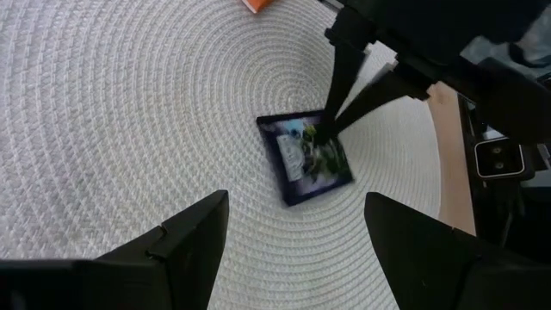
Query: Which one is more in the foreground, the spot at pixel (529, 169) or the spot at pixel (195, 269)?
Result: spot at pixel (195, 269)
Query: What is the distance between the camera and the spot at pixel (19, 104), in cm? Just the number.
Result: 13
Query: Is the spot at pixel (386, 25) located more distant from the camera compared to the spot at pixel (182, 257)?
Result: Yes
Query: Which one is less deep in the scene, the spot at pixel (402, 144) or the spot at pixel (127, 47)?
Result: spot at pixel (127, 47)
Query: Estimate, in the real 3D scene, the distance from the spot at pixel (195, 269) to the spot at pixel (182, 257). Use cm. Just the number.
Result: 1
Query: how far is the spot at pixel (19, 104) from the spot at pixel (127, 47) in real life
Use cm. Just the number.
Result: 6
